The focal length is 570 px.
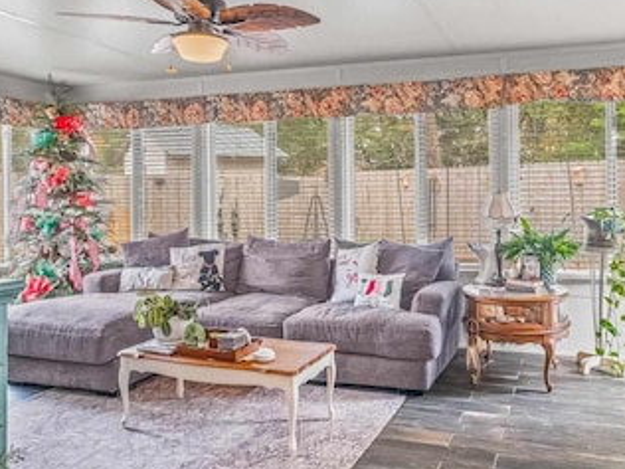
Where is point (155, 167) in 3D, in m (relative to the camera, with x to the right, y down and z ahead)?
(-1.65, -0.74, 6.36)

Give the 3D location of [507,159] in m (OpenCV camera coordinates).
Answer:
(1.69, -0.65, 4.69)

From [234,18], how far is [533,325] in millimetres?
2683

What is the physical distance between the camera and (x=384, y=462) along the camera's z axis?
2891 millimetres

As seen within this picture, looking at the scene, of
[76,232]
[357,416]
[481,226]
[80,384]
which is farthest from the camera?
[76,232]

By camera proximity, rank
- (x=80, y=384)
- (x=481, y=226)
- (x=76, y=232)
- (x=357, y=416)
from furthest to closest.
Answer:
(x=76, y=232), (x=481, y=226), (x=80, y=384), (x=357, y=416)

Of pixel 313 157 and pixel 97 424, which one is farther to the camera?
pixel 313 157

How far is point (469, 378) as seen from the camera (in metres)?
4.03

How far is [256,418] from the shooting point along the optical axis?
353 centimetres

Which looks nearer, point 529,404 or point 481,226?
point 529,404

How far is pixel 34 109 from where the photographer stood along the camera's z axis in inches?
245

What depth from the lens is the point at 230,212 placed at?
19.7 feet

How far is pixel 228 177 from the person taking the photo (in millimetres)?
5992

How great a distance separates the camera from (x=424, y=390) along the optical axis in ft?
12.3

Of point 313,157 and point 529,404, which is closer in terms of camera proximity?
point 529,404

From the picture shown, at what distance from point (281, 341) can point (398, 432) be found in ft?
2.95

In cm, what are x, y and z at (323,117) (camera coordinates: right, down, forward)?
(12, -113, 542)

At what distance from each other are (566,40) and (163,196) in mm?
4315

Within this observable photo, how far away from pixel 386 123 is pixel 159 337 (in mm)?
2792

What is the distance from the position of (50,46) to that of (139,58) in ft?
2.24

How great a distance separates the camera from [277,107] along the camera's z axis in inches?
219

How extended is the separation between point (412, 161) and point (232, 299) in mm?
1976

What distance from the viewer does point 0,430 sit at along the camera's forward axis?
1.92 m
